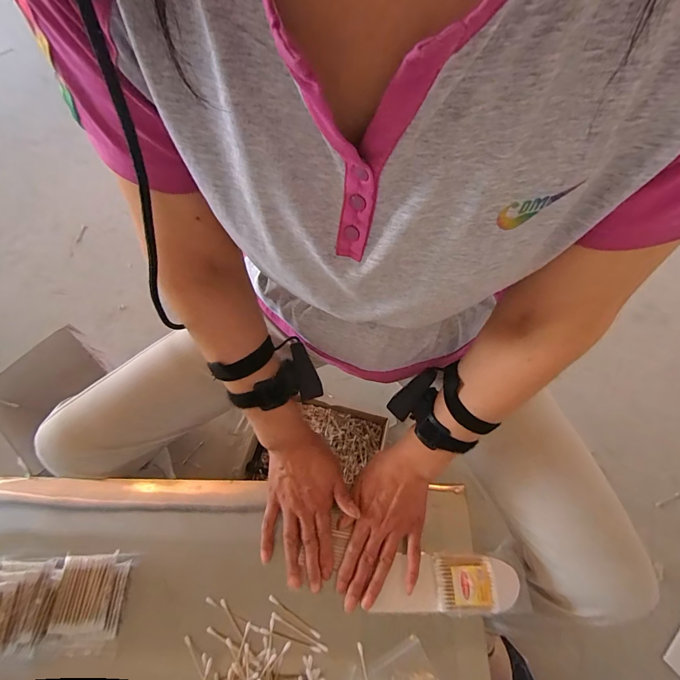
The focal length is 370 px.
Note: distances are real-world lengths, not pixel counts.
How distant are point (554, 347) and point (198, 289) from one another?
0.307 m

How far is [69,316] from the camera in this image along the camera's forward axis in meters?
1.134

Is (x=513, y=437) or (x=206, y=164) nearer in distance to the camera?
(x=206, y=164)

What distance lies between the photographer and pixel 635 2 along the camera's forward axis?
134 mm

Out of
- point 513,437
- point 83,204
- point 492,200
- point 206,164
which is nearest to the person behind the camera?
point 492,200

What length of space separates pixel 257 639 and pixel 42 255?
1355 millimetres

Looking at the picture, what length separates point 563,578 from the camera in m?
0.428

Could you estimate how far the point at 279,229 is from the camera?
0.768 ft

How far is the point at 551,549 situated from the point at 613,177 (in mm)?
435

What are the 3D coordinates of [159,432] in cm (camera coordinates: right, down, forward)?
(-25.1, 12.8, 50.7)

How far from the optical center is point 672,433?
1.017 meters

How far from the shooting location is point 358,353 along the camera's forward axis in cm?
40.5

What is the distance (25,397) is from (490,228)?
38.92 inches

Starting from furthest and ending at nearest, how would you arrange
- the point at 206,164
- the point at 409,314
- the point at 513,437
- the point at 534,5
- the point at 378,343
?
the point at 513,437
the point at 378,343
the point at 409,314
the point at 206,164
the point at 534,5

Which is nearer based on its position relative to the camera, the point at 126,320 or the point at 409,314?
the point at 409,314

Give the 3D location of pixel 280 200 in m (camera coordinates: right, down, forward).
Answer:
(-0.035, -0.082, 0.215)

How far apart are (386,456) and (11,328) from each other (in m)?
1.233

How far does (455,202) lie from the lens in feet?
0.646

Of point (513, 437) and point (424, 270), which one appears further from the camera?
point (513, 437)

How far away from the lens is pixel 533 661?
76.4 centimetres

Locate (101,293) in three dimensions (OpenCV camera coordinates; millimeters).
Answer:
(-773, -152, 1181)

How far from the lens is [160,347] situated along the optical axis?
20.12 inches

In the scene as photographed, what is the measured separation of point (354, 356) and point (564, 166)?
275mm
